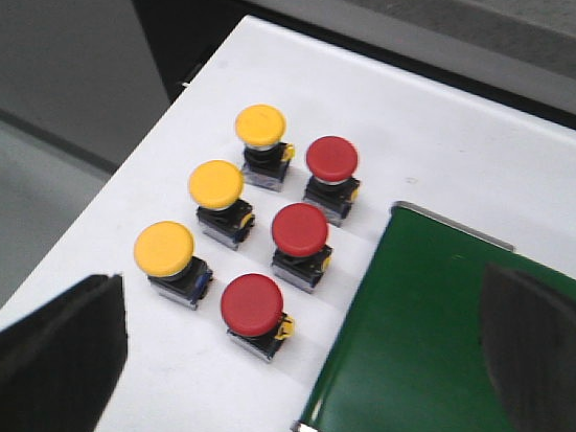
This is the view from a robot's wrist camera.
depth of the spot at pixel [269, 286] Approximately 31.4 cm
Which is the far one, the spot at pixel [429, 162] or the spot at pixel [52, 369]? The spot at pixel [429, 162]
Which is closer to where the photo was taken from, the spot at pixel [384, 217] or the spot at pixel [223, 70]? The spot at pixel [384, 217]
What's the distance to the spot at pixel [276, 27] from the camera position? Approximately 52.6 cm
